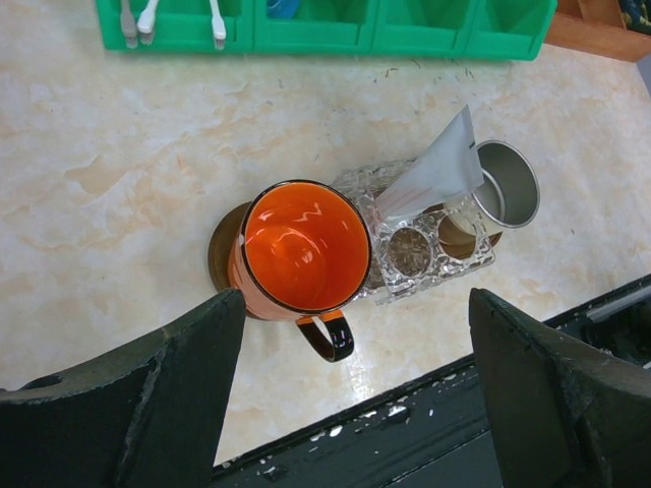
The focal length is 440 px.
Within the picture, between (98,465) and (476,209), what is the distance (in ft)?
1.052

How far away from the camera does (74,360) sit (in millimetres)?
325

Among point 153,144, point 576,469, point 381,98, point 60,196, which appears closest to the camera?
point 576,469

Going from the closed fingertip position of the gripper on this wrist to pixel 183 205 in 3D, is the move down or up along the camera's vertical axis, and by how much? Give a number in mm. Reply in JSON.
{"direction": "up", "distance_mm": 51}

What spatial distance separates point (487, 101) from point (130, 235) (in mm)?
429

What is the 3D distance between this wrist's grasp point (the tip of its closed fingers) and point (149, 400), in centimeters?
7.9

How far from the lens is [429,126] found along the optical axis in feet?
1.601

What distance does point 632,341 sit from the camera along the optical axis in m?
0.487

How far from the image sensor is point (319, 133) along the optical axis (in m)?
0.438

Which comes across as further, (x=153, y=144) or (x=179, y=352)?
(x=153, y=144)

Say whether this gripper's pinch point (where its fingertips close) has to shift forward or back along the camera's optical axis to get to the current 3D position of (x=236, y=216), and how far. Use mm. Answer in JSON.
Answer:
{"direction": "forward", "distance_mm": 209}

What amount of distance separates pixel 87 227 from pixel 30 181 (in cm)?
5.3

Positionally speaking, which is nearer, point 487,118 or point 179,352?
point 179,352

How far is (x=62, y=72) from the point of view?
1.218 feet

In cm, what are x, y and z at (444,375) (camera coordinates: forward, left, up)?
(42.1, -11.6, -12.8)

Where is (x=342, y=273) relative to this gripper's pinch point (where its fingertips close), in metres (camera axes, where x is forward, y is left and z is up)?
(0.178, -0.003, -0.003)

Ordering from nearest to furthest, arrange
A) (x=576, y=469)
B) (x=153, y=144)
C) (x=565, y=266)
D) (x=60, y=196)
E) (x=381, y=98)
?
(x=576, y=469) < (x=60, y=196) < (x=153, y=144) < (x=381, y=98) < (x=565, y=266)

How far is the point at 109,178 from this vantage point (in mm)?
363

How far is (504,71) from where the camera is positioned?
55.2 cm

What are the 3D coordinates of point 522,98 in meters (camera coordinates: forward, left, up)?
(0.552, -0.256, 0.190)

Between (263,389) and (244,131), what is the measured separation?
23.0 centimetres

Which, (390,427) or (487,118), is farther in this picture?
(487,118)

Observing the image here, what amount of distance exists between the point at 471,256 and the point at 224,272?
19.1 centimetres

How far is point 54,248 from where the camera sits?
13.31 inches

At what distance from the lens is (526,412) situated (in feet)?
0.317

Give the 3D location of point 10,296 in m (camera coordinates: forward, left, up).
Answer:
(0.322, 0.221, -0.037)

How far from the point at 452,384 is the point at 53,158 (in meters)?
0.396
